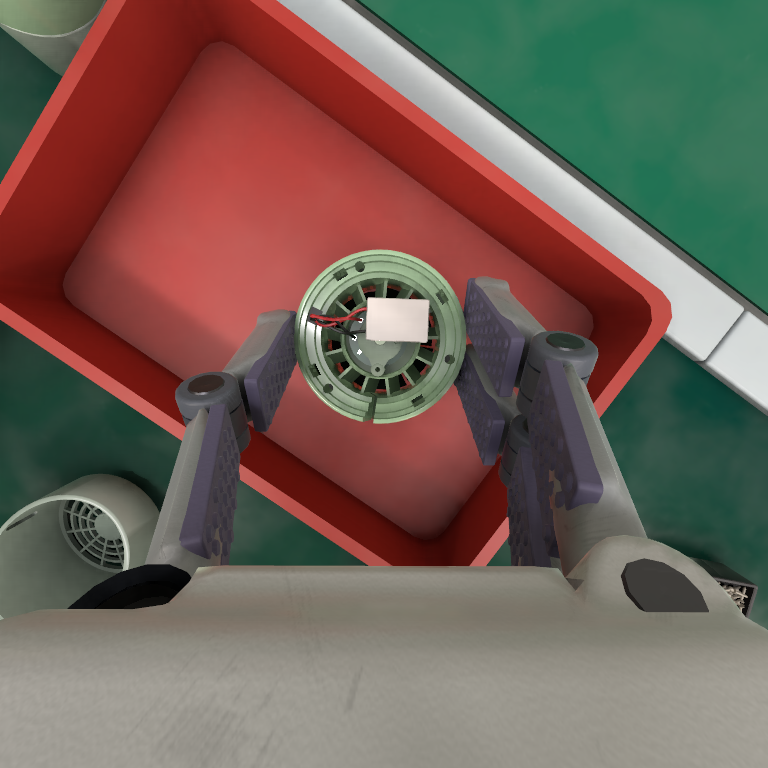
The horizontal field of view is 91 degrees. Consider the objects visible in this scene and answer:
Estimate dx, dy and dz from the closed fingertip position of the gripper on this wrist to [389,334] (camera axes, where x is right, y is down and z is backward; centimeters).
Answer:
(0.3, -0.7, -0.4)

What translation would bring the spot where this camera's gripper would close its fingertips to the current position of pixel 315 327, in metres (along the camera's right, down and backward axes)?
(-0.024, -0.011, -0.008)

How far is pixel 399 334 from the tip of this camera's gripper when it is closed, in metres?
0.011

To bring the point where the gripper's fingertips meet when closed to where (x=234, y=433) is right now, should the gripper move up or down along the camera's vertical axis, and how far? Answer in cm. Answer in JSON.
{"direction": "down", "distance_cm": 2.3}

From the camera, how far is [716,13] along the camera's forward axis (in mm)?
189

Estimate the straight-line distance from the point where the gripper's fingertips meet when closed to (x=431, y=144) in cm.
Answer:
9.6

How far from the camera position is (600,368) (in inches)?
6.86

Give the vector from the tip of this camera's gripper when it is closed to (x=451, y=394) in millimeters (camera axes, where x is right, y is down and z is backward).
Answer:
(38, 16, -74)

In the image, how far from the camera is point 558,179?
0.626ft

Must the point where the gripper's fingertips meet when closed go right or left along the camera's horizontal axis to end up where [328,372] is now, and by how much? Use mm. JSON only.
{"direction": "left", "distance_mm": 19}

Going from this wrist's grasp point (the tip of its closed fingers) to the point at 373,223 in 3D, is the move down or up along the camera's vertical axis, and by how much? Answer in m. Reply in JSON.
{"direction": "up", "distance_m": 0.073}

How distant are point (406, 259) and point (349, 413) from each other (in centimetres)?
5.8

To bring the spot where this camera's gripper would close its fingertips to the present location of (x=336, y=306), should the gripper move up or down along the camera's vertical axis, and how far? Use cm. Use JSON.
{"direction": "up", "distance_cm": 2.0}

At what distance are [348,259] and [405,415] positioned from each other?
0.059m

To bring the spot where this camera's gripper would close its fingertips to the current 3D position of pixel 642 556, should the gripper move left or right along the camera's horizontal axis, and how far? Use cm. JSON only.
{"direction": "right", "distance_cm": 3.1}

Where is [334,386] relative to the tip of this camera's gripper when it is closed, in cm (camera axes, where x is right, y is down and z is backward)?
(-1.7, 1.1, -1.0)

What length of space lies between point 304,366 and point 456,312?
0.058m

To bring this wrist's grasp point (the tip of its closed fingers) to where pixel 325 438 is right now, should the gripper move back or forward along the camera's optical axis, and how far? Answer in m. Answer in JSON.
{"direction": "forward", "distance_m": 0.077}

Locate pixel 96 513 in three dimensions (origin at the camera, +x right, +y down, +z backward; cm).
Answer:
(-15.7, 7.1, -20.6)

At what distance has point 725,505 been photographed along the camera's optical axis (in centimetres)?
21.3
